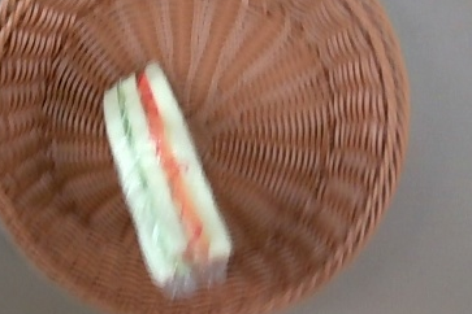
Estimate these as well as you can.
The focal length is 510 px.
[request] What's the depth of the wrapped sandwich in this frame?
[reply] approximately 29.0 cm
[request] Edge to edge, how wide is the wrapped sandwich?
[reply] approximately 5.0 cm
